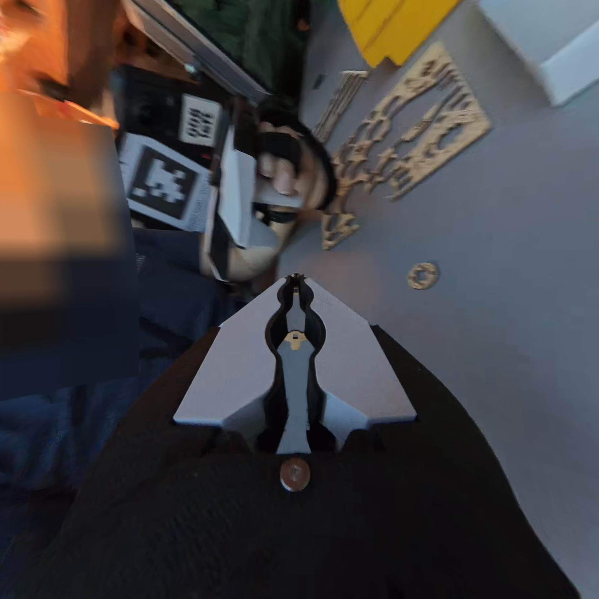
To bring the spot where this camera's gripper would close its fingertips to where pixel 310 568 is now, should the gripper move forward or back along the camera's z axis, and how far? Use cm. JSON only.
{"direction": "back", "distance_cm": 11.4}

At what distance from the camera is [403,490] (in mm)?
48

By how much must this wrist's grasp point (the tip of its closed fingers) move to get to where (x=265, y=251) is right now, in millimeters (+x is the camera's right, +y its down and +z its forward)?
(-55, -65, 257)

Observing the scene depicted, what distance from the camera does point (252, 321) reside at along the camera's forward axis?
9.8 centimetres

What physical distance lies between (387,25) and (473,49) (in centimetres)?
10.5

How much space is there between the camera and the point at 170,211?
74.9 cm

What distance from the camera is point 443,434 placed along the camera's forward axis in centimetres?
6.1

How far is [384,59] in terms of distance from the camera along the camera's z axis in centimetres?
34.9

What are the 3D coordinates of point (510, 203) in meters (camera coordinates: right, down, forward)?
(0.137, -0.062, 0.163)

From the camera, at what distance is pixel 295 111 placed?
0.644 meters

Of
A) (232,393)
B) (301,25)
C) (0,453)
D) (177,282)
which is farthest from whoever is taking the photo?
(301,25)

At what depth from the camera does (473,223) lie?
0.179 m

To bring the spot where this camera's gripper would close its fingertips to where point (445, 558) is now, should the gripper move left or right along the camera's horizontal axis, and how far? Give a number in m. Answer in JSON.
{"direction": "right", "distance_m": 0.025}

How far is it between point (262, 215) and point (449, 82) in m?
0.217

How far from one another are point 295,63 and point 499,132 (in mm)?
729

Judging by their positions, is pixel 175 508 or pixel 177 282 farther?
pixel 177 282

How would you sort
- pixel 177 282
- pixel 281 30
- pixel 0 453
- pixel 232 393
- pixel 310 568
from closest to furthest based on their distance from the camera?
1. pixel 310 568
2. pixel 232 393
3. pixel 0 453
4. pixel 177 282
5. pixel 281 30

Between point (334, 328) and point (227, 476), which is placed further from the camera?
point (334, 328)

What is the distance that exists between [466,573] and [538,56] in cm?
28.5

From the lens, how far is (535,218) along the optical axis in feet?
0.491

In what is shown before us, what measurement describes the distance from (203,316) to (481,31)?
44.4 centimetres

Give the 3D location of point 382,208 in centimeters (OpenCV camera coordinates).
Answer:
(8.6, -9.4, 26.0)

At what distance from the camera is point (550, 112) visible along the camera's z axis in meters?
0.161

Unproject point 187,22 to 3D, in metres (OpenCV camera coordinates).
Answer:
(-0.201, -0.499, 0.453)

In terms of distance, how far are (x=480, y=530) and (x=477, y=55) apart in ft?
1.099

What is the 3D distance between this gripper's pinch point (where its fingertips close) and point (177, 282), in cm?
31.9

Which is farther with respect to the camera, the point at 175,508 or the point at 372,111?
the point at 372,111
